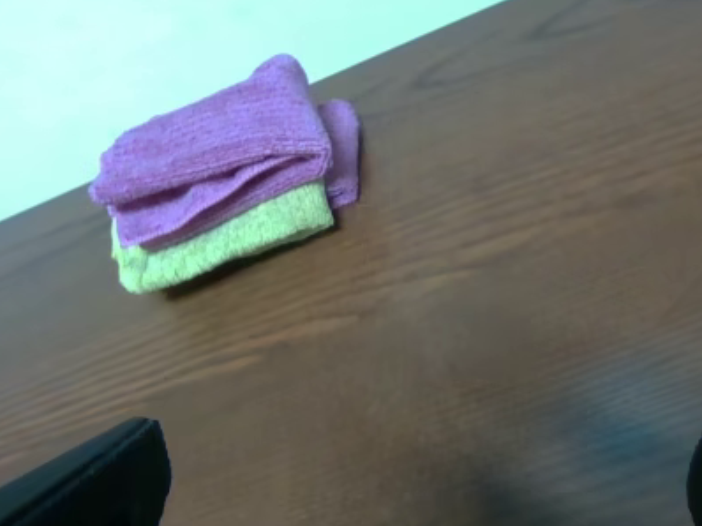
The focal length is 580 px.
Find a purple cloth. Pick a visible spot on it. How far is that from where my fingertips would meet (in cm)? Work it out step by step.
Where the fingertips would meet: pixel (417, 449), depth: about 9.5 cm
Purple cloth: pixel (224, 154), depth: about 35.4 cm
Forward = object depth - fingertip depth = 35.4 - 9.5 = 25.9 cm
Right of the fingertips: about -12.2 cm
Down from the fingertips: about -9.1 cm
Distance = sqrt(forward^2 + right^2 + down^2) = sqrt(25.9^2 + (-12.2)^2 + (-9.1)^2) = 30.0 cm
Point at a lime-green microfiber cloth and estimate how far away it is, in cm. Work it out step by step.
Location: (290, 217)
Edge pixels: (118, 260), (332, 216)
Apparent size = sqrt((332 - 118)^2 + (260 - 216)^2) = 218 px
True size: about 14.1 cm
Distance from the camera = focal length * true size / apparent size = 580 * 14.1 / 218 = 37.5 cm
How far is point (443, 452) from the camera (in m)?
0.25
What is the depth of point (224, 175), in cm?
36.1
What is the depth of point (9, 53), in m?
0.53
